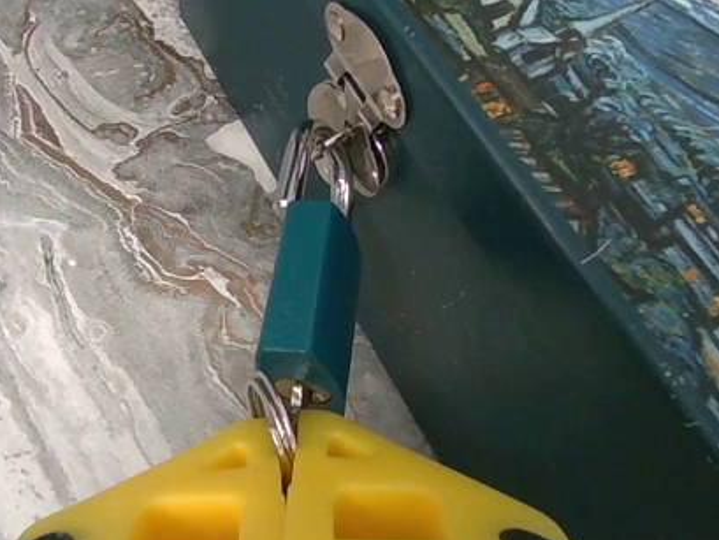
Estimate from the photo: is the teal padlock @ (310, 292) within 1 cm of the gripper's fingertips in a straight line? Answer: Nope.
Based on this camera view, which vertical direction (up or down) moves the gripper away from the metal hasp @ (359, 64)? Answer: Down.
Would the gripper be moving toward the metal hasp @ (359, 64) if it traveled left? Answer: Nope.
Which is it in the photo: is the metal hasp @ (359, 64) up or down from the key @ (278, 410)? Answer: Up.
